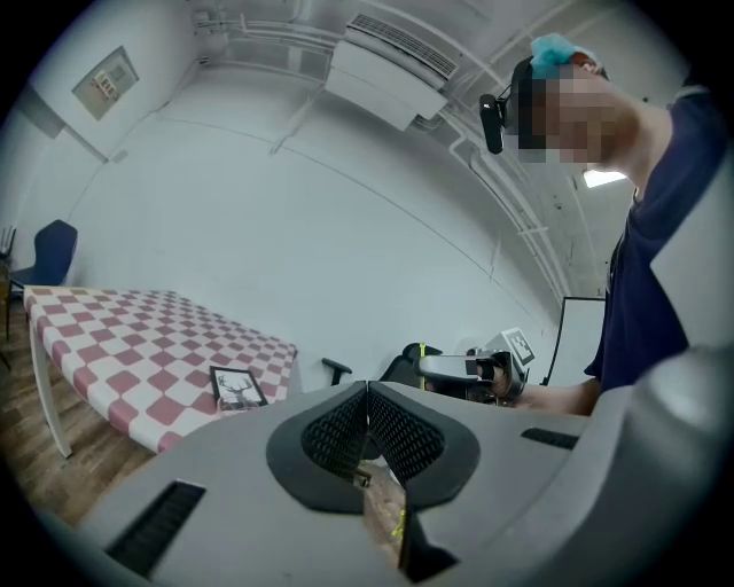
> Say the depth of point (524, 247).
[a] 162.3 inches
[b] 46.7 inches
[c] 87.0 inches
[c] 87.0 inches
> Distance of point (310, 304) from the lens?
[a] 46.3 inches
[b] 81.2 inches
[a] 46.3 inches
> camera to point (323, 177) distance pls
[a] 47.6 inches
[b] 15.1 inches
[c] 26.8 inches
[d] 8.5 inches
[a] 47.6 inches
